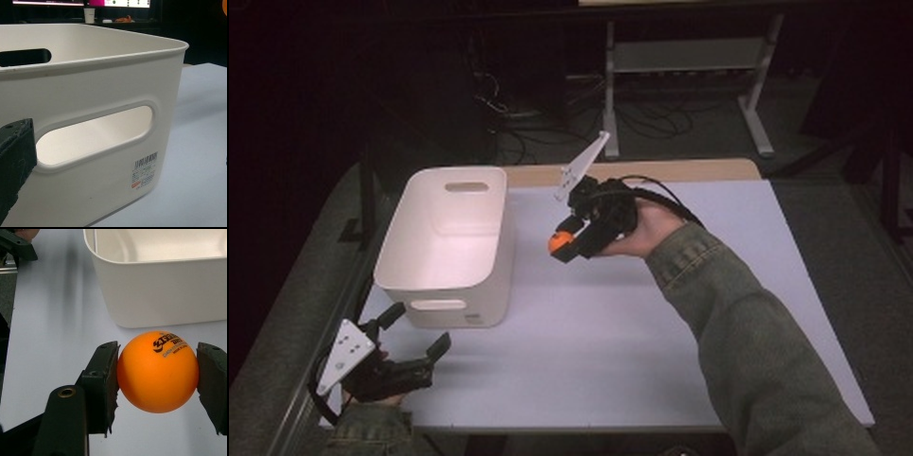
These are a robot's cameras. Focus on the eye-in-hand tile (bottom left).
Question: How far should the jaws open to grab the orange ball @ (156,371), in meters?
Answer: Roughly 0.032 meters.

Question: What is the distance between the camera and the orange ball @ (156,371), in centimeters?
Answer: It's about 7.4 centimeters away.

